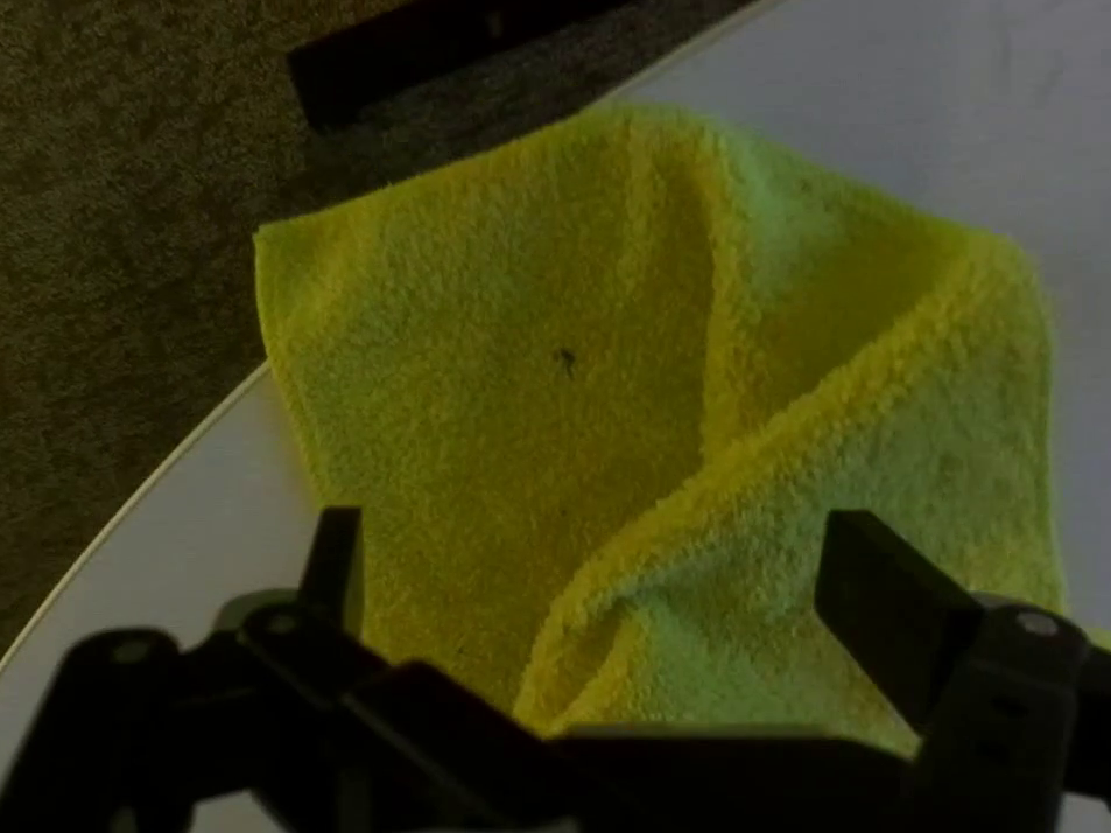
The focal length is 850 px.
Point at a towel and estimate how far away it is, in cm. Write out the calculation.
Location: (639, 347)
Endpoints: (293, 427), (1046, 427)
Apparent size = 1046 − 293 = 753 px
Physical size ≈ 18.0 cm
Depth = focal length × physical size ÷ apparent size = 850 × 18.0 ÷ 753 = 20.3 cm
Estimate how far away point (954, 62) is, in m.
0.202
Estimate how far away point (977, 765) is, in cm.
8.1
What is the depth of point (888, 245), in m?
0.196
